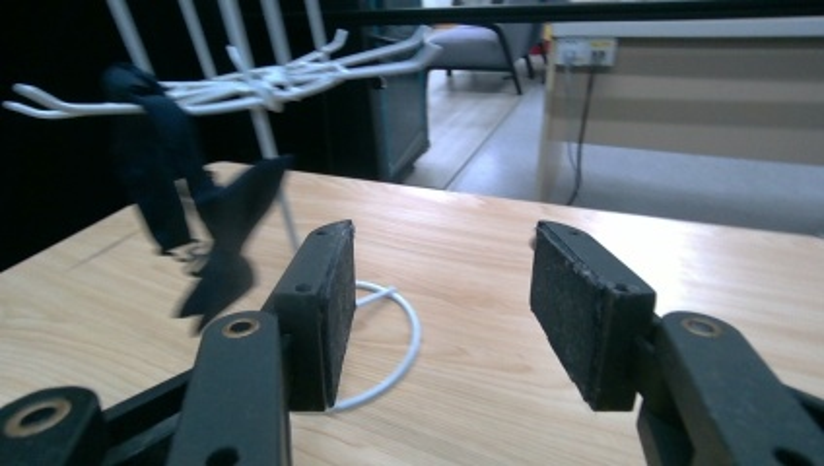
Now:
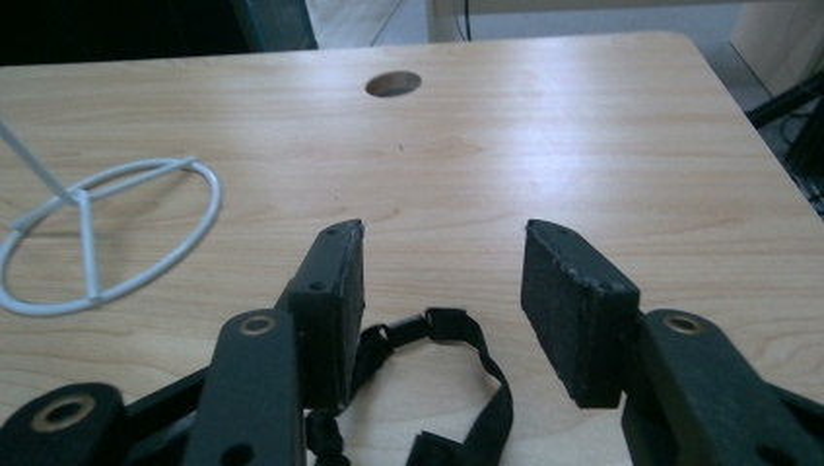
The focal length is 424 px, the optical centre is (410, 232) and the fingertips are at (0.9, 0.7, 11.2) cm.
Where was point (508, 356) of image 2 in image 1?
out of view
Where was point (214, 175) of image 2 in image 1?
[411, 308]
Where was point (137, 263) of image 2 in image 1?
[356, 378]
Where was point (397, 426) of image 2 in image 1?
out of view
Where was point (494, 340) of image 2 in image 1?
out of view
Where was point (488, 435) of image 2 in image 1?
out of view
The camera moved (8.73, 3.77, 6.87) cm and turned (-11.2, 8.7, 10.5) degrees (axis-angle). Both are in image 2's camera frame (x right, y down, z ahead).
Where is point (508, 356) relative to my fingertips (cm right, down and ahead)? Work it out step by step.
Match in image 1: out of view, so can't triangulate
Depth ≈ 17.8 cm
Right of the camera = (x − centre x) × depth / focal length = (508 − 410) × 17.8 / 424 = 4.1 cm
Down from the camera = (y − centre y) × depth / focal length = (356 − 232) × 17.8 / 424 = 5.2 cm
From the fingertips = (right, down, depth) − fingertips = (4.1, 5.2, 17.8) − (0.9, 0.7, 11.2) = (3.2, 4.5, 6.6) cm
Between the fingers? no
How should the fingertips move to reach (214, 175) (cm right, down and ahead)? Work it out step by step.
Match in image 1: (411, 308)
Lens distortion: small
With the camera's turn undone = (411, 308) rotated by (11.2, -8.7, -10.5) degrees = (353, 229)
Disparity in x = 353 − 214 = 139 px
Pixels from centre = 353 − 410 = -57 px
Depth = (focal length × move right − pixels from centre × move ahead) / disparity = (424 × 8.73 − (-57) × 6.87) / 139 = (3701.52 − (-391.59)) / 139 = 4093.11 / 139 = 29.4 cm
Right of the camera = (x − centre x) × depth / focal length = (214 − 410) × 29.4 / 424 = -13.6 cm
Down from the camera = (y − centre y) × depth / focal length = (175 − 232) × 29.4 / 424 = -4.0 cm
From the fingertips = (right, down, depth) − fingertips = (-13.6, -4.0, 29.4) − (0.9, 0.7, 11.2) = (-14.5, -4.7, 18.2) cm
Between the fingers? no
